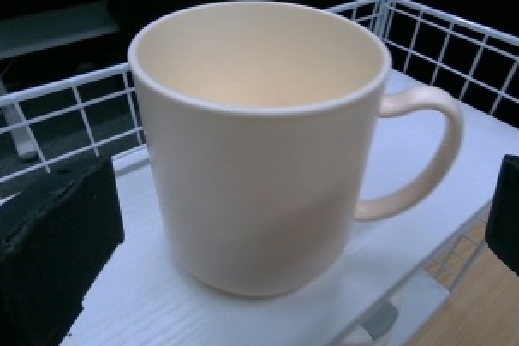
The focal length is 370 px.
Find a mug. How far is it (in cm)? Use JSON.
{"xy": [261, 72], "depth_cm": 15.8}
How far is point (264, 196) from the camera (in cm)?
10.8
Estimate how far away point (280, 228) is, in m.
0.119
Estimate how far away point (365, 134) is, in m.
0.113
